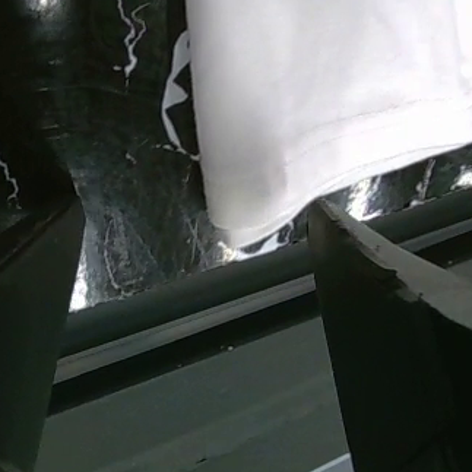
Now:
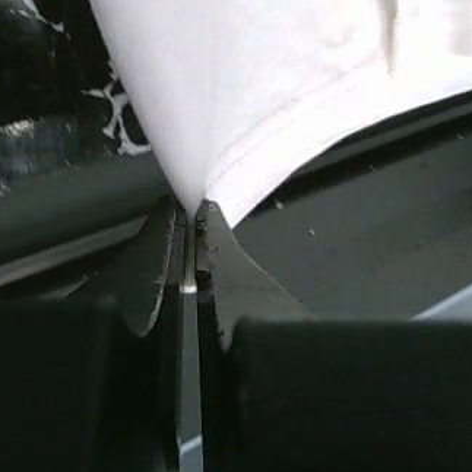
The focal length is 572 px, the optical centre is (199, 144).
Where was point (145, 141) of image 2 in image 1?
[253, 248]
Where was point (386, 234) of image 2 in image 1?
hidden
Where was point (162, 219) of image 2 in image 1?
on the gripper
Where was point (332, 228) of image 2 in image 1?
hidden
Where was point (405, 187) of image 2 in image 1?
out of view
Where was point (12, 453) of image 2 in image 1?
on the gripper
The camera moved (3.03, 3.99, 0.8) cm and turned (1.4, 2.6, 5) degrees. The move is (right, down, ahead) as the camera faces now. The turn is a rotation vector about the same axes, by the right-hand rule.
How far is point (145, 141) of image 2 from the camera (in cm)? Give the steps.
In image 1: (253, 248)
Lens distortion: small
Corrected for the turn = (253, 248) rotated by (-1.4, -2.6, -5) degrees = (237, 258)
Parallax in y = 258 - 141 = 117 px
Pixels from centre = 258 - 144 = 114 px
Depth = (focal length × move down - pixels from centre × move ahead) / parallax = (572 × 3.99 - 114 × 0.8) / 117 = (2282.28 - 91.2) / 117 = 2191.08 / 117 = 18.7 cm
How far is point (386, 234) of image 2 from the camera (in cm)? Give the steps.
In image 1: hidden, so can't triangulate
Estimated depth ≈ 28.0 cm
